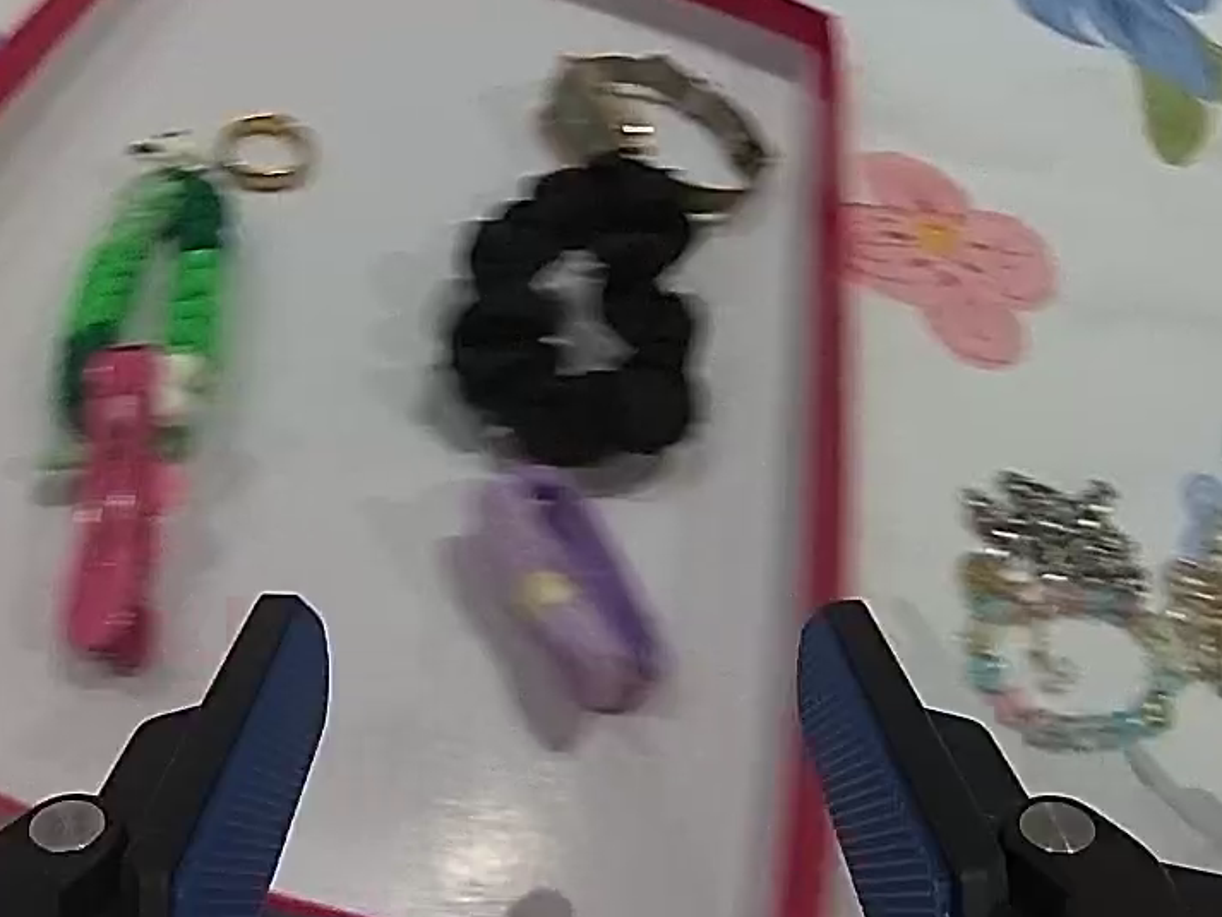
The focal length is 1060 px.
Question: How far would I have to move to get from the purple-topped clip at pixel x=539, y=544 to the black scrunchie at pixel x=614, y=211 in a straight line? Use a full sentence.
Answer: The distance from the purple-topped clip at pixel x=539, y=544 to the black scrunchie at pixel x=614, y=211 is 88 millimetres.

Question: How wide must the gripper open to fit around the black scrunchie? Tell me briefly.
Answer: The estimated width of the black scrunchie is 53 millimetres.

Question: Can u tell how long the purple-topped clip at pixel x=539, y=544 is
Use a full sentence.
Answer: Based on the photo, the length of the purple-topped clip at pixel x=539, y=544 is estimated at 51 millimetres.

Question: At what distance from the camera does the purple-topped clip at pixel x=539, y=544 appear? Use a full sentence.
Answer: The camera depth at the purple-topped clip at pixel x=539, y=544 is 193 millimetres.

